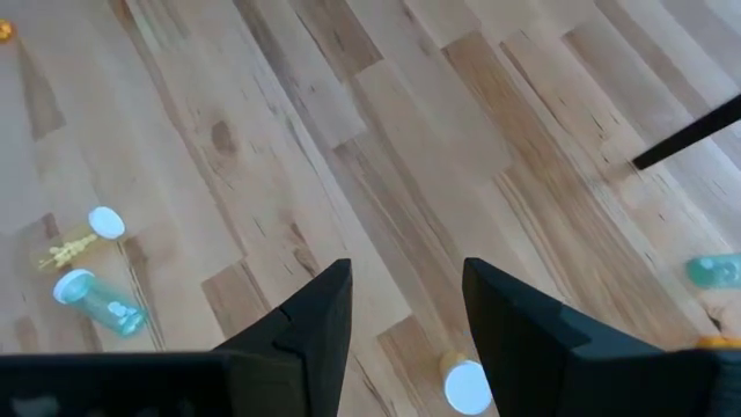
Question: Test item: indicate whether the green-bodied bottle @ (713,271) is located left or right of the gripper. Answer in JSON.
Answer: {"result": "right"}

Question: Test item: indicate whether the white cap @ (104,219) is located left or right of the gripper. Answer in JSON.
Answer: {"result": "left"}

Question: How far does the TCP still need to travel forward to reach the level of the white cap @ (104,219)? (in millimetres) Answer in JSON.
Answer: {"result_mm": 171}

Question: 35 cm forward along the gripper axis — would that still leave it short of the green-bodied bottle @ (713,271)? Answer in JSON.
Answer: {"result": false}

